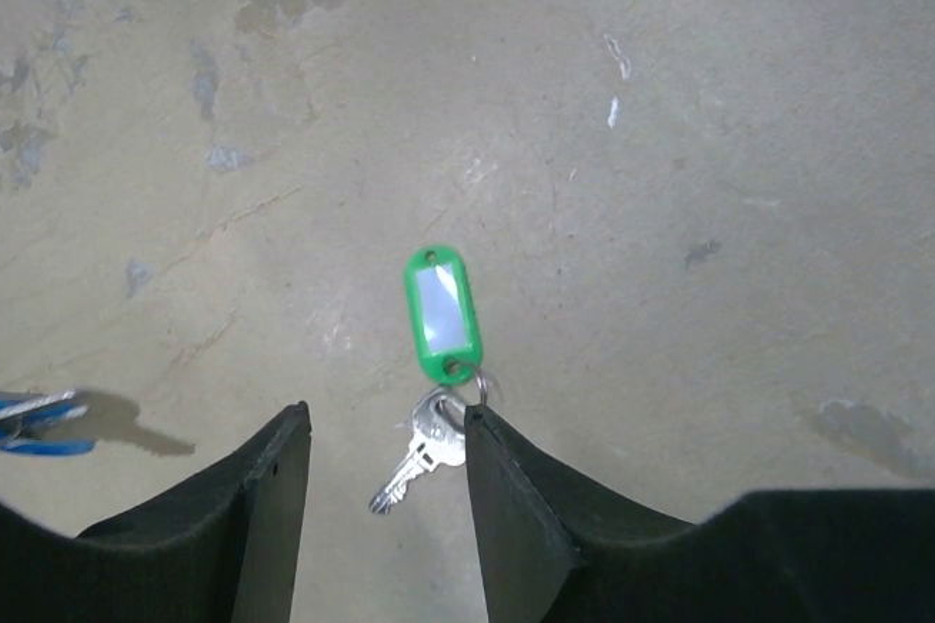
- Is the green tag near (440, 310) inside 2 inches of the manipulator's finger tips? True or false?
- False.
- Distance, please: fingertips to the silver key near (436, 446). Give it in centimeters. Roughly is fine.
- 7 centimeters.
